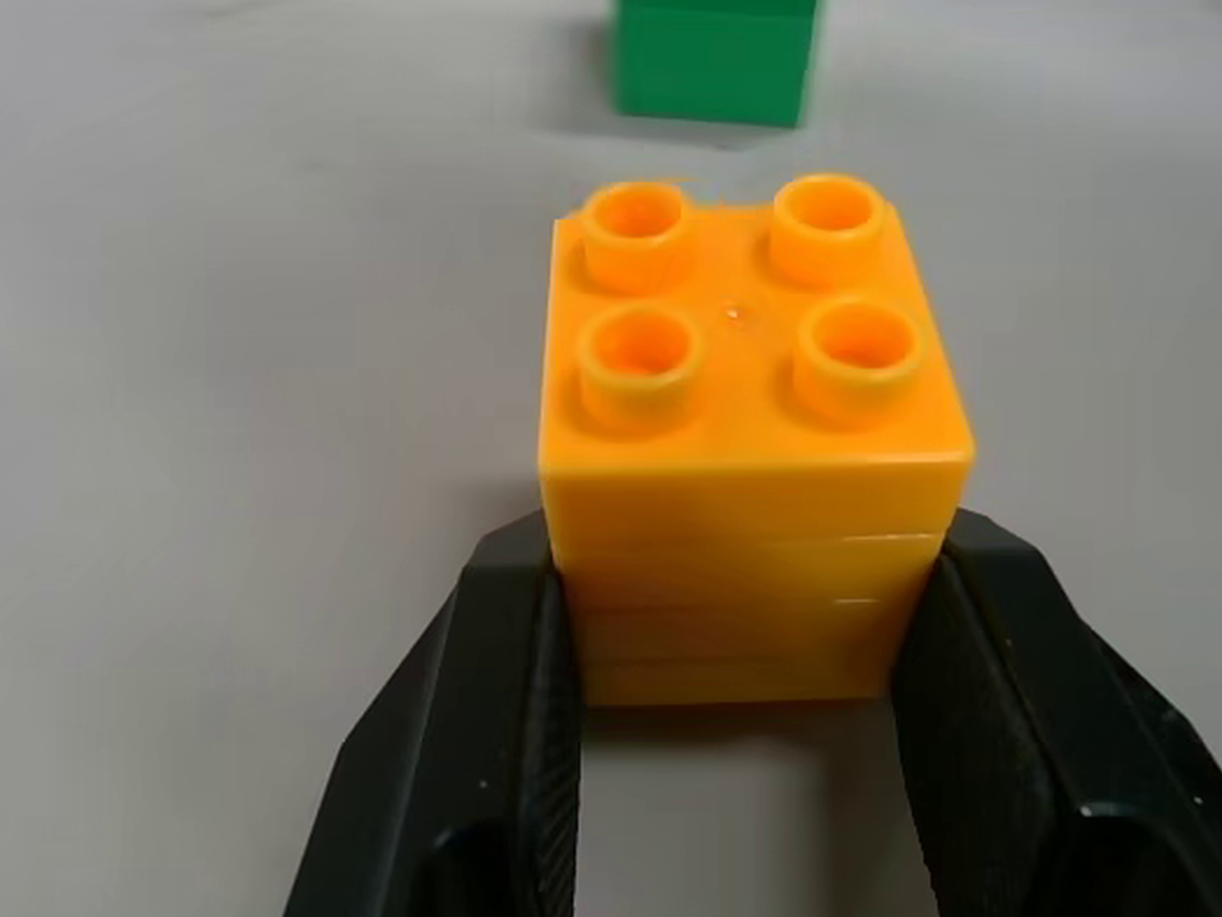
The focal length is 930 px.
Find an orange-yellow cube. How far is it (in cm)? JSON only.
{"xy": [749, 437], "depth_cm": 7.3}
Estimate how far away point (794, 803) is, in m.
0.090
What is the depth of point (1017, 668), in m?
0.066
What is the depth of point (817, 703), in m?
0.092
